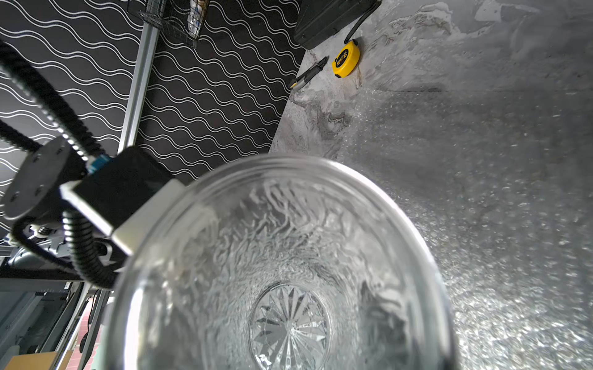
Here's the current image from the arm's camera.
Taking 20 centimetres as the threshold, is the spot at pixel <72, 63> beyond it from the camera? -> Yes.
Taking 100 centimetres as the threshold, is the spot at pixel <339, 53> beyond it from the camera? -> No.
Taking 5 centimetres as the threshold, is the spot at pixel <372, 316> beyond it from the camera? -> Yes.
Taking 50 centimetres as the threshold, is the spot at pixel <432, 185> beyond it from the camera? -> No.
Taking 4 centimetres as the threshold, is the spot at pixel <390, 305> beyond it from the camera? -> Yes.
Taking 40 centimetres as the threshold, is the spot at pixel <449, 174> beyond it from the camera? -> No.
